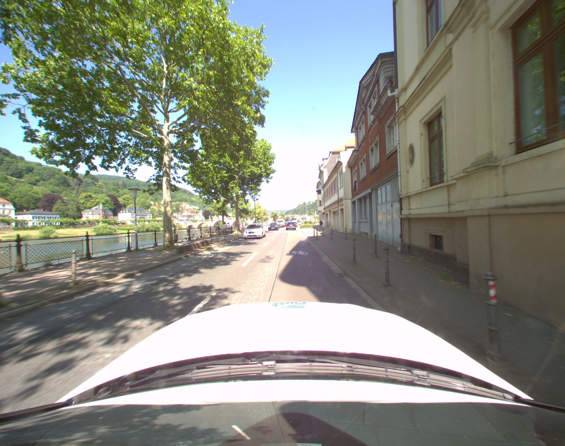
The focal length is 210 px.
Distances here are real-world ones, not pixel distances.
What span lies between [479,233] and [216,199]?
32296mm

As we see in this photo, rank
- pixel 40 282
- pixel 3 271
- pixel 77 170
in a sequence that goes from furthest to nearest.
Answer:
pixel 77 170
pixel 40 282
pixel 3 271

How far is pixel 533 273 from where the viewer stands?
9.49 feet

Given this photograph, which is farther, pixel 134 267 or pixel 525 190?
pixel 134 267

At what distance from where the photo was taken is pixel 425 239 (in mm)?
6977

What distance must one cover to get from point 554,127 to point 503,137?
0.66 m

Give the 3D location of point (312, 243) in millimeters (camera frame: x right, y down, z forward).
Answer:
(1763, 1463, 14160)

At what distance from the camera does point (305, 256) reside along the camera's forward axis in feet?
30.1

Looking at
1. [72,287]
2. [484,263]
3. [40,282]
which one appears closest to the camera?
[484,263]

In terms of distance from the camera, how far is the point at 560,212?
8.30ft

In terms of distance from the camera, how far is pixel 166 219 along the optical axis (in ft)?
41.1

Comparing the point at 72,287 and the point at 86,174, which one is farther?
the point at 86,174

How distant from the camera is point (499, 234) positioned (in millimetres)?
3406

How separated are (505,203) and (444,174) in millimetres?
2679

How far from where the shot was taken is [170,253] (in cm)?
1074

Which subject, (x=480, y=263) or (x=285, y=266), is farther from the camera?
(x=285, y=266)

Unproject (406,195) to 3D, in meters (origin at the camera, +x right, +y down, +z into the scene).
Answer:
(4.65, -1.02, 8.19)

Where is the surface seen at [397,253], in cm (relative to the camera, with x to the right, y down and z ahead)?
(433, 123, 824)

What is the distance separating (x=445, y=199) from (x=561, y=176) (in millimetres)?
3237

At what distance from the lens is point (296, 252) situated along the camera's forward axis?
10.5 m

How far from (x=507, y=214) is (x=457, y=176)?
164cm

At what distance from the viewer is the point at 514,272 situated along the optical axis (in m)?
3.18

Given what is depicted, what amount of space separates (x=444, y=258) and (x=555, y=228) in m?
3.58
